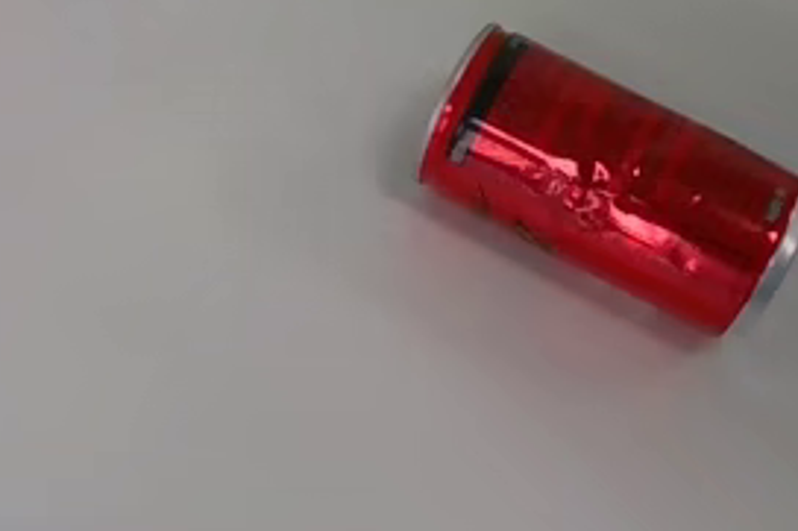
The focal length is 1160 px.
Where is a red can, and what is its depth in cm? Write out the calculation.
Location: (676, 215)
Opposite edges: (444, 98), (787, 270)
Apparent size = sqrt((787 - 444)^2 + (270 - 98)^2) = 384 px
True size: about 10.5 cm
Depth = focal length * true size / apparent size = 1160 * 10.5 / 384 = 31.7 cm
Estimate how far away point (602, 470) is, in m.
0.32
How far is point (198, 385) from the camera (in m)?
0.30
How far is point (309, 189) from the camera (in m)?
0.34
